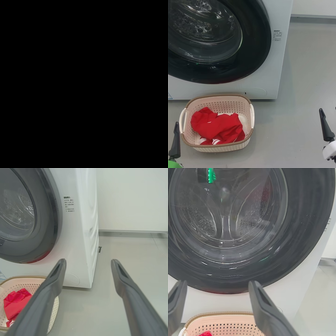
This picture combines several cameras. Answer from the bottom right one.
For my depth test, please say which of the surface at column 300, row 313 and the surface at column 302, row 262 is the farther object. -> surface at column 300, row 313
What's the spatial distance between the surface at column 328, row 206 and the surface at column 181, row 232 (cm)? Leave out the unit. -> 36.1
Q: distance between the surface at column 300, row 313 and the surface at column 302, row 262 (cm)? Leave out the unit. -> 36.5
